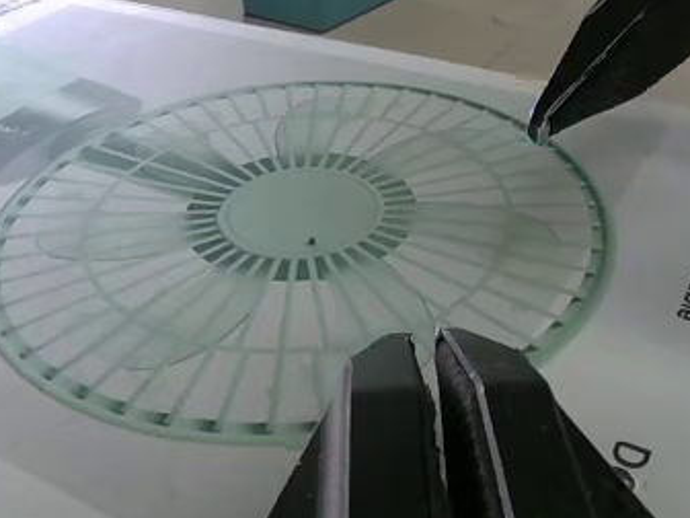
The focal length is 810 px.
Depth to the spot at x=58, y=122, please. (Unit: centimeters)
around 18.1 cm

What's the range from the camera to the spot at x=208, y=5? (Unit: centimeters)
around 43.3 cm

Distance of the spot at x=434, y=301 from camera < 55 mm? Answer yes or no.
no

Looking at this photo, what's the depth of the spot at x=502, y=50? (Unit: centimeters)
around 43.6 cm

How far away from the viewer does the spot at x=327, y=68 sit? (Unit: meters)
around 0.199 m

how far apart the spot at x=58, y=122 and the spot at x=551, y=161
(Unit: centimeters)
around 10.6 cm

